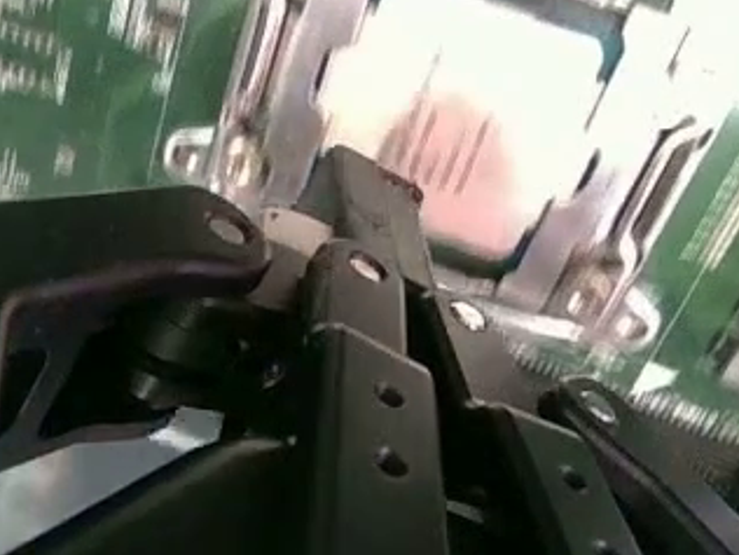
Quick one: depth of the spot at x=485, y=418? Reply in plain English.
The distance between the lens and the spot at x=485, y=418 is 4.2 inches.
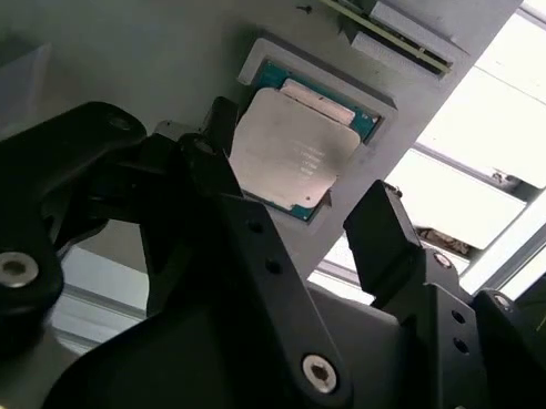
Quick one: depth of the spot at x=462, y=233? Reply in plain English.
The distance between the lens and the spot at x=462, y=233 is 8.2 inches.
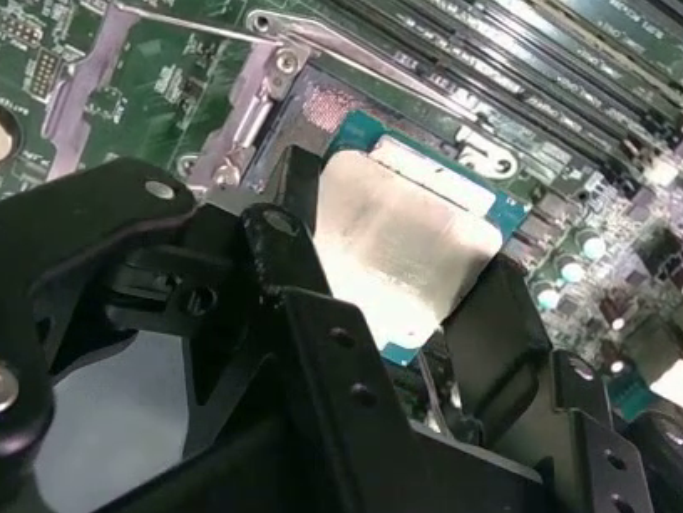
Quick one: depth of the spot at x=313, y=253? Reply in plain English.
The distance between the lens and the spot at x=313, y=253 is 4.3 inches.
